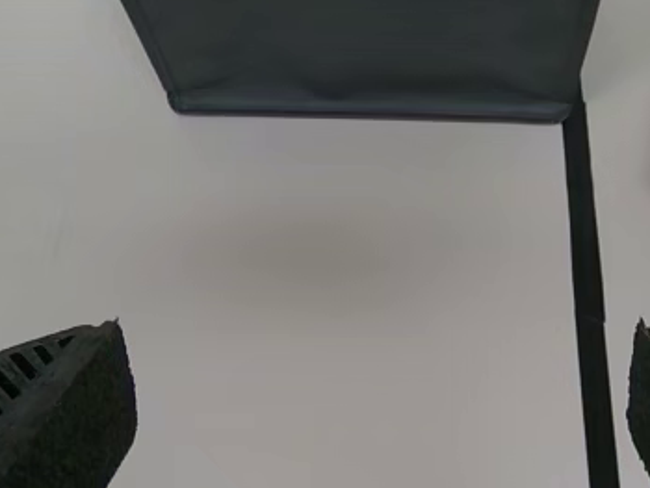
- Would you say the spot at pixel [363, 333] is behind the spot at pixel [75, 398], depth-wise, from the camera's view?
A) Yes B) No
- A) Yes
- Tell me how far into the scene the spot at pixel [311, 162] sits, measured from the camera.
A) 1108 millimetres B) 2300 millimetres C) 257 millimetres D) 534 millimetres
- D) 534 millimetres
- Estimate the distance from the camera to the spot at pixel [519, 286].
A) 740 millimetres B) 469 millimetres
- B) 469 millimetres
